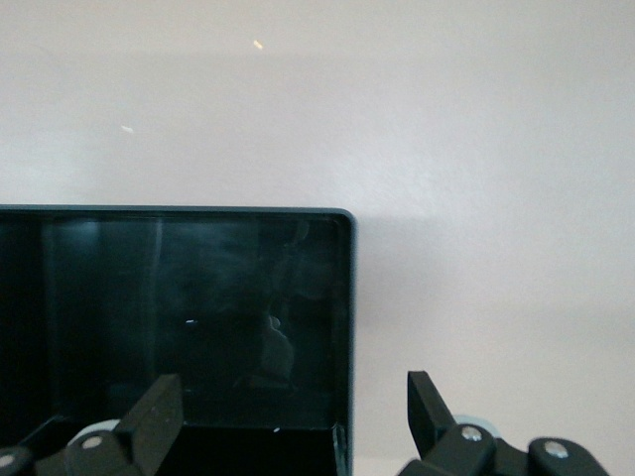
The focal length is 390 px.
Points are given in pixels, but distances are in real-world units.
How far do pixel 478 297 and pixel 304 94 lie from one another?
0.861 ft

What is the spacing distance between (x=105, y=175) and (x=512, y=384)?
46.0cm

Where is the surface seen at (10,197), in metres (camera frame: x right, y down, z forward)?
(-0.315, -0.043, 0.387)

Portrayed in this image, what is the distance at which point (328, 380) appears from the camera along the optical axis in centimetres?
38.6

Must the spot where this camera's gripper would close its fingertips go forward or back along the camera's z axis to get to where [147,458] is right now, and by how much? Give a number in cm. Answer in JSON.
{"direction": "back", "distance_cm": 4.4}

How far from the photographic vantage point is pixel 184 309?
385 mm

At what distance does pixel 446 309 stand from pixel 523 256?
91 mm

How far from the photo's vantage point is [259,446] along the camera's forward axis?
1.181ft

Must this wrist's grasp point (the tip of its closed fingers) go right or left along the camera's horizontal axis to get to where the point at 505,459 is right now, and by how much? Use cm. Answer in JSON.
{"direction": "right", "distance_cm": 5.9}

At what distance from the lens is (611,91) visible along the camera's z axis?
358 millimetres

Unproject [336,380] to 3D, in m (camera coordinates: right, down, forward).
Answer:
(0.017, 0.140, 0.382)

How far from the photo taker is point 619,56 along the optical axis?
0.356 metres

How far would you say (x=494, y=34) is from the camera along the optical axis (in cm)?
35.9

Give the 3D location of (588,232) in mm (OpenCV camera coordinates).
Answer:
(261, -7, 369)

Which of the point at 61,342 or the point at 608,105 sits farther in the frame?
the point at 61,342

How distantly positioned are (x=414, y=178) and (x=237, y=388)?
275mm

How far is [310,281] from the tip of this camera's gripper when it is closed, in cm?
21.6

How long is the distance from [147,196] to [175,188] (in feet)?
0.097

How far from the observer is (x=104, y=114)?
377 mm

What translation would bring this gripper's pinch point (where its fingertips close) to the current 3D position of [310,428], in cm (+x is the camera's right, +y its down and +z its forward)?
(0.1, 13.2, 22.4)

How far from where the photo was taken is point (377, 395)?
0.391m

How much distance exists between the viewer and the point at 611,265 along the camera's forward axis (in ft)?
1.218

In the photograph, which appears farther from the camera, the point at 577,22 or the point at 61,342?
the point at 61,342

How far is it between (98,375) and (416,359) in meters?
0.326
